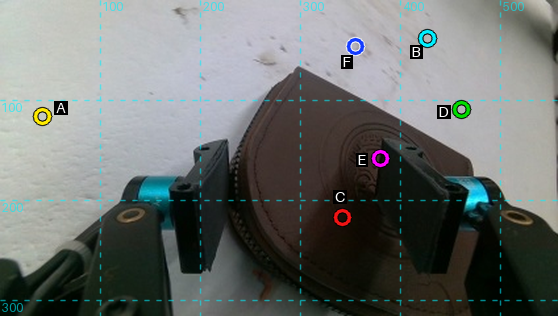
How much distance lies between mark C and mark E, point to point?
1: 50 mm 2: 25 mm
2
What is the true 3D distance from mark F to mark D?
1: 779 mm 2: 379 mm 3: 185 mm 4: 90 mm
4
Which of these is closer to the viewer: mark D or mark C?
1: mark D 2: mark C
2
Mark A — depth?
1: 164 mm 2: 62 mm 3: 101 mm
3
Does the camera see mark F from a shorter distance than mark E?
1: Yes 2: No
2
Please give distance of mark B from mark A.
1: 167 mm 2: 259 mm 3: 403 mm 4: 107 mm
2
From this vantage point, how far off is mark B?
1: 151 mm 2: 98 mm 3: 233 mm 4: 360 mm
3
